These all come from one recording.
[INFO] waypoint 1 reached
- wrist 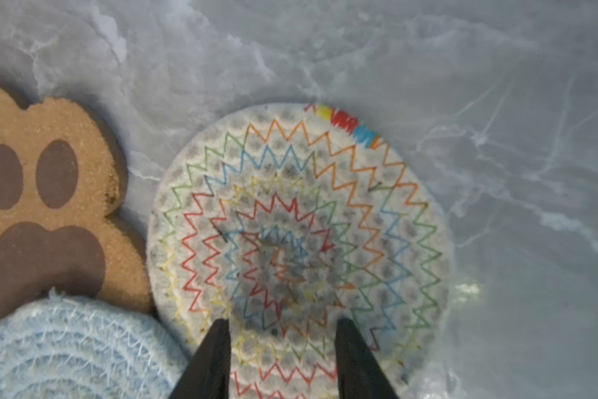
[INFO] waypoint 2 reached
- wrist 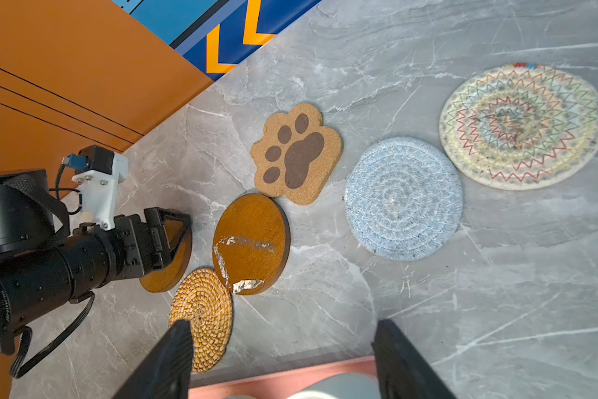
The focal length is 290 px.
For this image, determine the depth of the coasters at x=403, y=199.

10.5 inches

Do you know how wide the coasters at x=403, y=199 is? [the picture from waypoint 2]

4.1 inches

